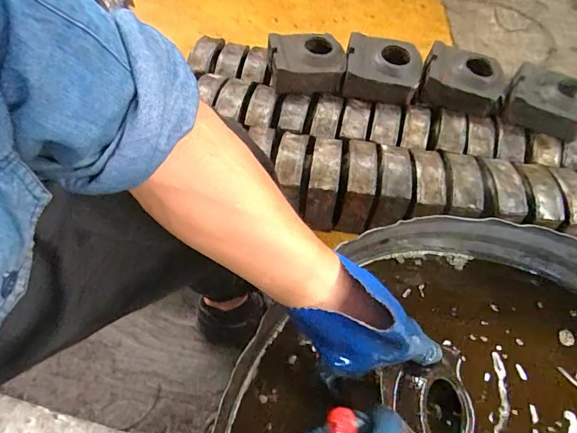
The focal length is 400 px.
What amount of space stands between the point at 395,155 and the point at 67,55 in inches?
31.67

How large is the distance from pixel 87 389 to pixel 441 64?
1080 mm

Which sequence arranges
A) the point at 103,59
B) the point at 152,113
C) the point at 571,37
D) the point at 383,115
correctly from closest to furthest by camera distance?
1. the point at 103,59
2. the point at 152,113
3. the point at 383,115
4. the point at 571,37

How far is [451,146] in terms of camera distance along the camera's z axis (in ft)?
3.18

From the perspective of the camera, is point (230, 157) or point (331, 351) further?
point (331, 351)

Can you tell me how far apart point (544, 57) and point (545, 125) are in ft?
2.78

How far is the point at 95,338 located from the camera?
2.658ft

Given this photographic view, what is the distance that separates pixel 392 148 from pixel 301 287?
0.70 metres

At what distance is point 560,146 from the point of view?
0.96m

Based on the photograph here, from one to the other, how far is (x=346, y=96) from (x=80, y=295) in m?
0.86

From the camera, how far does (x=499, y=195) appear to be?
0.87 metres

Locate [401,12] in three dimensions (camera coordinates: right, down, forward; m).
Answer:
(0.491, -0.883, 1.745)

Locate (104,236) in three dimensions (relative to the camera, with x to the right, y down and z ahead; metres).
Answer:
(-0.172, 0.019, 0.372)

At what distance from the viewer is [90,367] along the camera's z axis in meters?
0.77

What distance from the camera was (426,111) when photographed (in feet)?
3.39

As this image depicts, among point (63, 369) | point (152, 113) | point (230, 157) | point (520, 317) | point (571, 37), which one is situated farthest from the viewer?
point (571, 37)

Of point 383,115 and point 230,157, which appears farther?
point 383,115

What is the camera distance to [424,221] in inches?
20.30

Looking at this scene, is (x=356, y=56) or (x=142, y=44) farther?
(x=356, y=56)

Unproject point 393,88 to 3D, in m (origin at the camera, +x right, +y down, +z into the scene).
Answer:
(0.265, -0.322, 1.015)

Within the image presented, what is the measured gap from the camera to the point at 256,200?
1.050 feet

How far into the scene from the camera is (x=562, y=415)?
46.6cm

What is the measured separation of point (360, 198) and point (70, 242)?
2.144 feet
